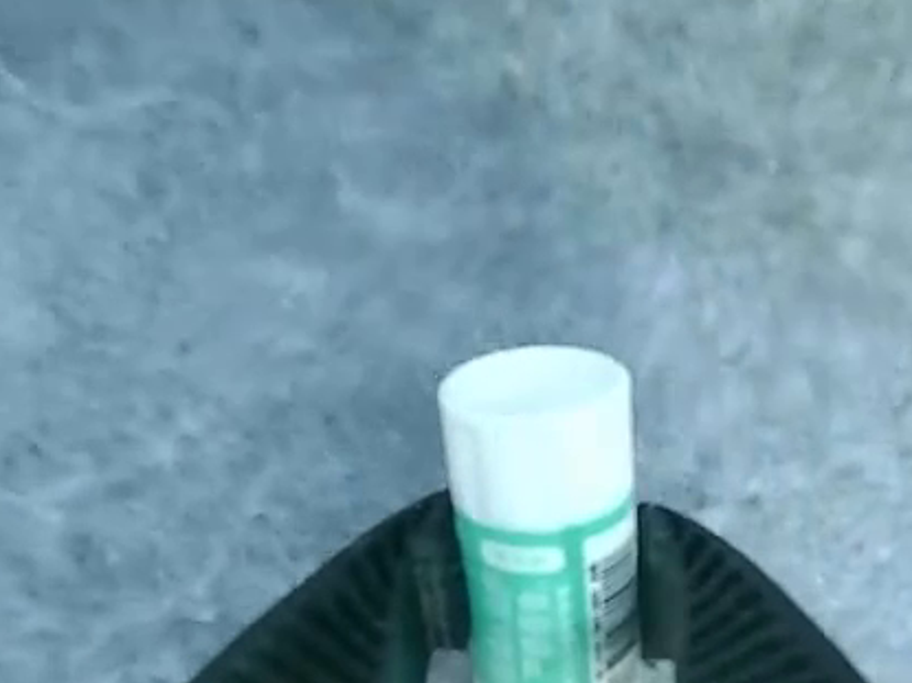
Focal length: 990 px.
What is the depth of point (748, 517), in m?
0.135
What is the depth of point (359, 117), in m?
0.123
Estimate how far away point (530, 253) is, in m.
0.127
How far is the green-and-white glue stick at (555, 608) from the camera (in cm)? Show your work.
True size ~ 1.9 cm
Endpoints: (474, 613), (636, 605)
Apparent size = sqrt((636 - 474)**2 + (613 - 605)**2) = 162 px
Distance = focal length * true size / apparent size = 990 * 1.9 / 162 = 11.6 cm
